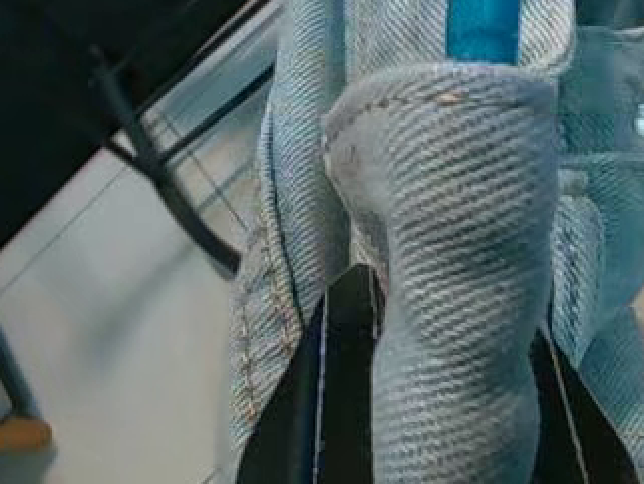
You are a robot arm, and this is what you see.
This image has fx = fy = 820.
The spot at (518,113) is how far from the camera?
approximately 5.9 centimeters
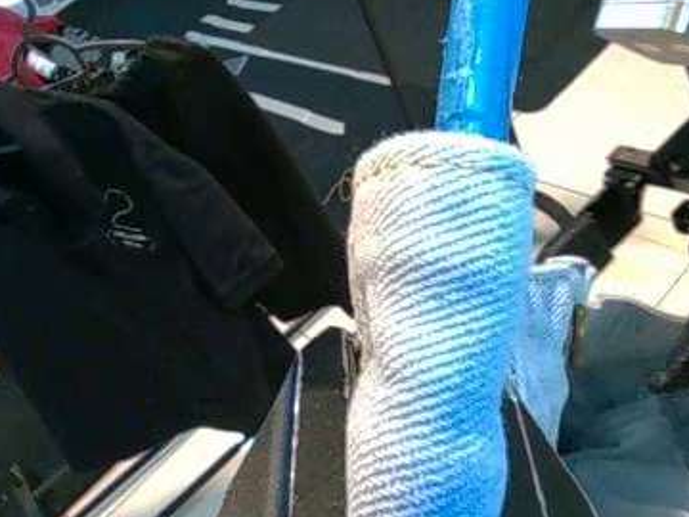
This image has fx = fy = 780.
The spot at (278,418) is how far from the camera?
approximately 8.4 centimeters
